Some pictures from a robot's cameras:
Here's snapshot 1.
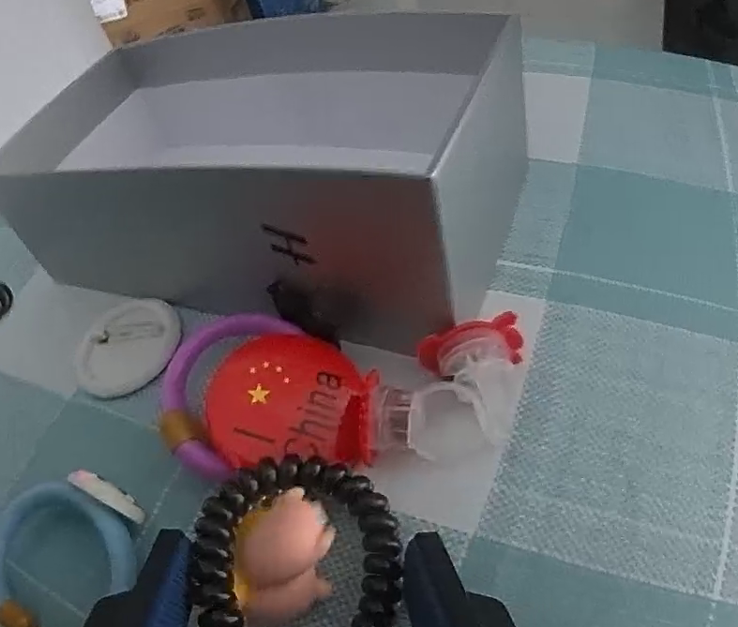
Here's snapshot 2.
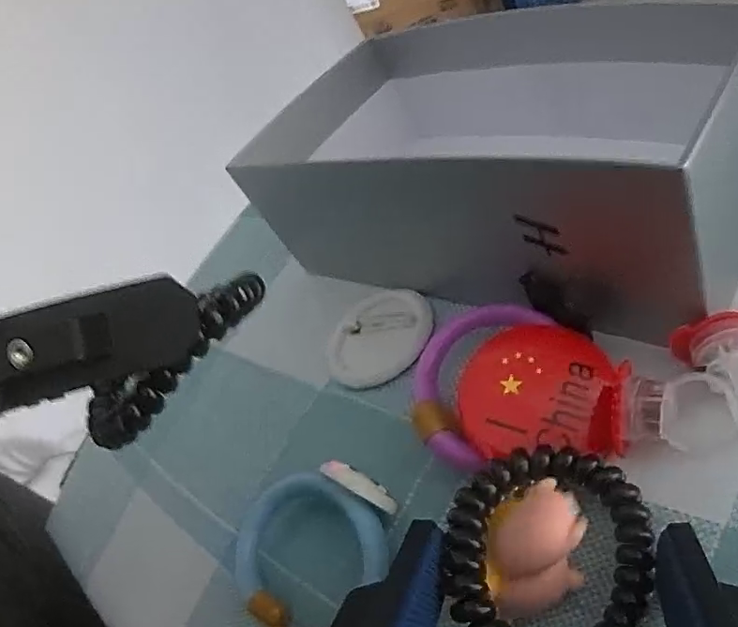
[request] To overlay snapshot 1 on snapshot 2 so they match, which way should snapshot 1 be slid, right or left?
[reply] right
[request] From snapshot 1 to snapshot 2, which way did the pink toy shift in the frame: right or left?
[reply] right
